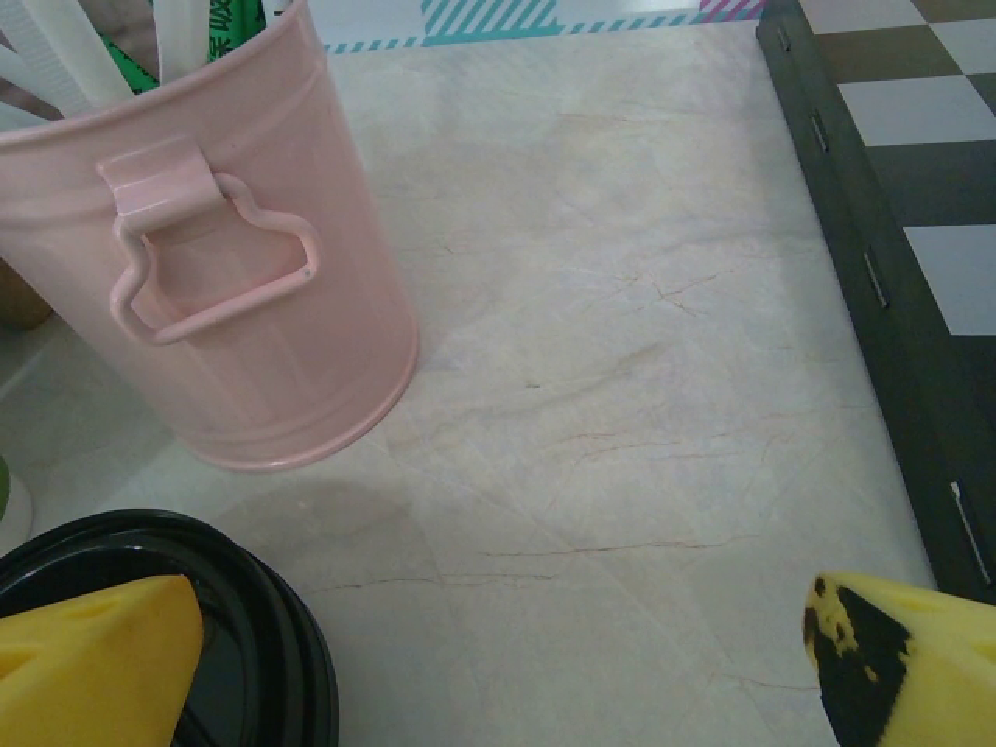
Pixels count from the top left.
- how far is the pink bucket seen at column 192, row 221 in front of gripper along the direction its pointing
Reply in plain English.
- Along the tool axis, the pink bucket seen at column 192, row 221 sits beyond the tool tip by 5.7 cm.
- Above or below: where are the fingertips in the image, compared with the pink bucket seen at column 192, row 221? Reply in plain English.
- The fingertips appear below the pink bucket seen at column 192, row 221 in the image.
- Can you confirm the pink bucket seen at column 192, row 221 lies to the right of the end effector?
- Nope.
